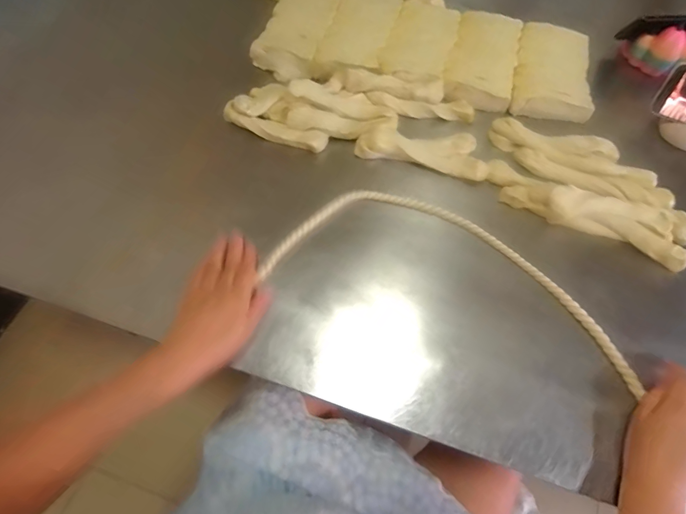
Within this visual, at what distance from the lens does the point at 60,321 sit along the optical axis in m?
1.164

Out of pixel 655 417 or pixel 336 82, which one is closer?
pixel 655 417

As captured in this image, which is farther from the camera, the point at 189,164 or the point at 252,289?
the point at 189,164

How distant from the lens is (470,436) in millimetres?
401

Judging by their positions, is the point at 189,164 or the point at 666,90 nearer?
the point at 666,90

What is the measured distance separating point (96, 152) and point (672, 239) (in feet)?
3.371

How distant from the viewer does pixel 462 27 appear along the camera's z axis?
2.095ft

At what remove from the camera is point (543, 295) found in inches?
17.68

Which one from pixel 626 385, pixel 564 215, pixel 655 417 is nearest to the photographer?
pixel 655 417

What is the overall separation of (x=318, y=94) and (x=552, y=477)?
0.570m

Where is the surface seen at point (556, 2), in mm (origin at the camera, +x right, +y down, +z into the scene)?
(614, -730, 1055)

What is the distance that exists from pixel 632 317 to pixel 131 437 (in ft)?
2.841

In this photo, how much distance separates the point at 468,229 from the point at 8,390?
130.6cm

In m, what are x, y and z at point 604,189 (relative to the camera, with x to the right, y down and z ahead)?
(0.359, -0.092, 0.499)

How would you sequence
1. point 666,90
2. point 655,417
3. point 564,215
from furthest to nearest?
point 666,90, point 564,215, point 655,417

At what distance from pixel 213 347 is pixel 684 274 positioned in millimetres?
630

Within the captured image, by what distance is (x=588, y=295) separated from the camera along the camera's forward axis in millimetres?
458

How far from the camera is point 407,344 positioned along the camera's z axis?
1.478 ft

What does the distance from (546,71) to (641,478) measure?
56.3 cm

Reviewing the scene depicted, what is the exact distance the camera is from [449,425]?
1.337 ft

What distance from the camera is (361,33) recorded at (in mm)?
633

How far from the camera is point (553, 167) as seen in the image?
1.724 feet

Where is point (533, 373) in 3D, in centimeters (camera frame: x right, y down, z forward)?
(21.6, 13.2, 41.8)
